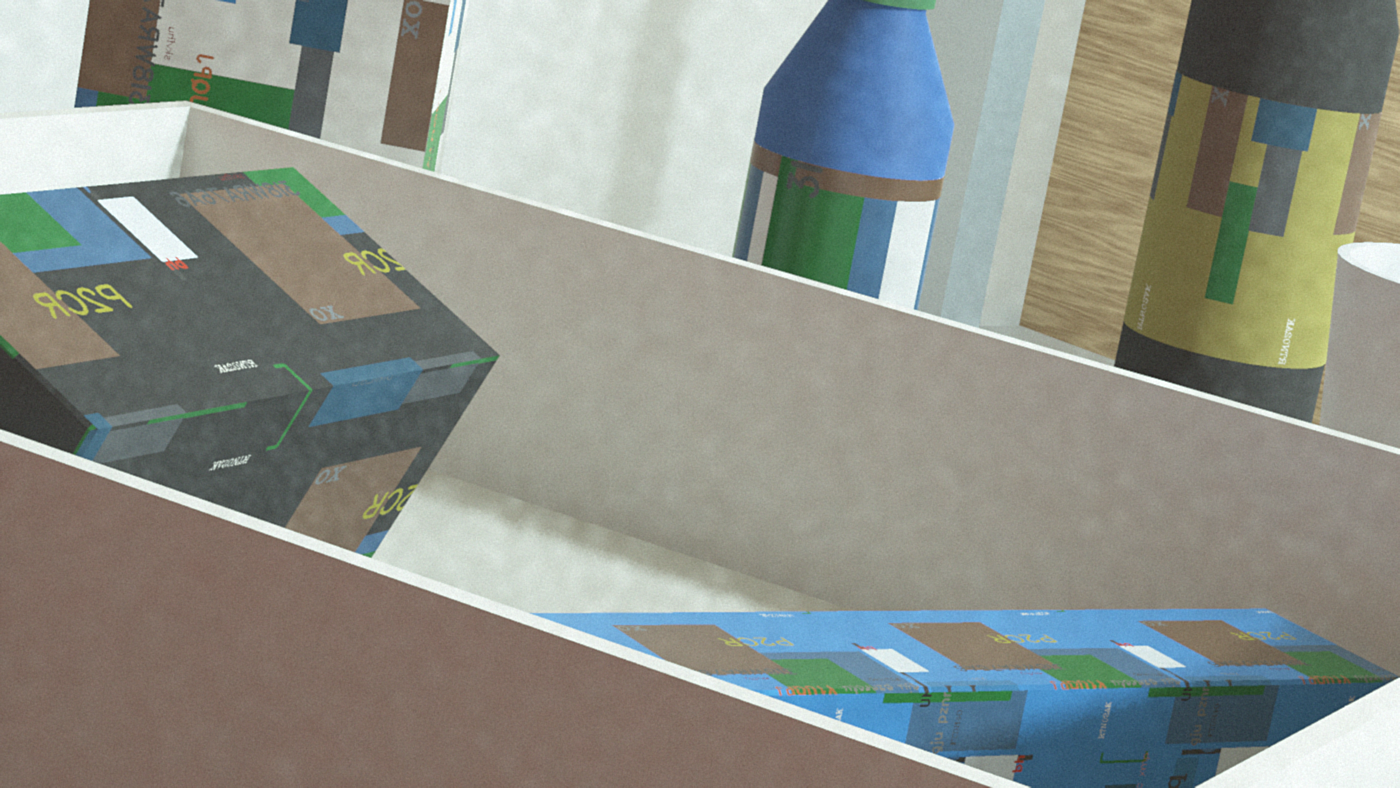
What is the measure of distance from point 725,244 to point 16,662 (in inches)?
152.51

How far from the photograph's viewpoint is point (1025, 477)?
83.7 centimetres

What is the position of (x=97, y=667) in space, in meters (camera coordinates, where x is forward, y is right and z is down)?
(0.597, -0.098, 0.044)

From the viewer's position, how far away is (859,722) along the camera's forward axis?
2.191 feet

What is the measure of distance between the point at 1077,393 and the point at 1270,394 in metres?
0.24

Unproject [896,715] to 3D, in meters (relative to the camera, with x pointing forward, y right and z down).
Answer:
(0.672, 0.036, 0.059)

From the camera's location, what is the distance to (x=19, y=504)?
1.973 feet

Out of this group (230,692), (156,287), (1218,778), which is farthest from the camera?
(156,287)

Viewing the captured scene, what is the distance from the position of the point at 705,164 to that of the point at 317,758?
12.613 ft

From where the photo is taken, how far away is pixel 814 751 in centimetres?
53.3

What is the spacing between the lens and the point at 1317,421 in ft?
14.96

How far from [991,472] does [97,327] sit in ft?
0.83

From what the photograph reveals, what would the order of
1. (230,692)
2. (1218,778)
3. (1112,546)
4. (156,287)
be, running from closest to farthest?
1. (1218,778)
2. (230,692)
3. (156,287)
4. (1112,546)

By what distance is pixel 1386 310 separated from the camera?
2.785 ft

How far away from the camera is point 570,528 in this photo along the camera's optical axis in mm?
888

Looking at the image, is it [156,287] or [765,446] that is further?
[765,446]

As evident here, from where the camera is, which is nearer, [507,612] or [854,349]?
[507,612]

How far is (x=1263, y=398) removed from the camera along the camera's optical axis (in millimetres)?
1054

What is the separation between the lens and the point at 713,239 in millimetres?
4453

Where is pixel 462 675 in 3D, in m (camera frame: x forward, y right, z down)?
(0.562, -0.036, 0.043)

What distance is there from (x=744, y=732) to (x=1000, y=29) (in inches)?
120.21

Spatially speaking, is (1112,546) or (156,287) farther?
(1112,546)
